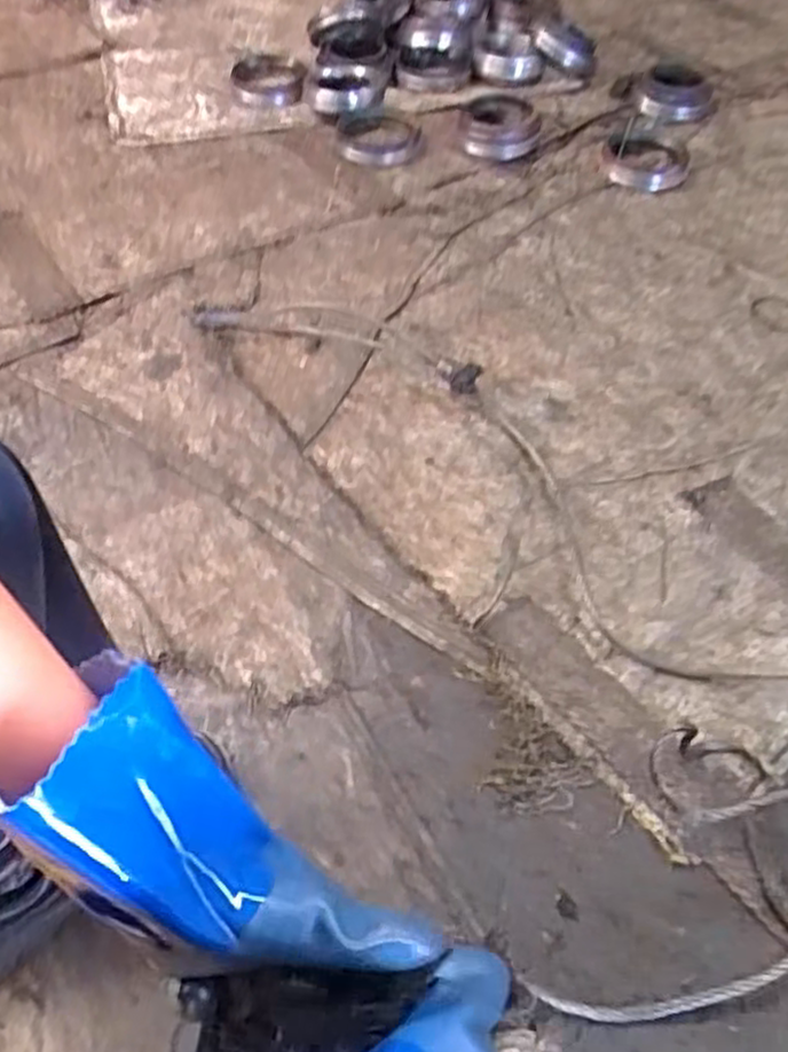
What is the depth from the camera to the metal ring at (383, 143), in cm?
150.3
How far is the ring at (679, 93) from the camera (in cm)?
153.6
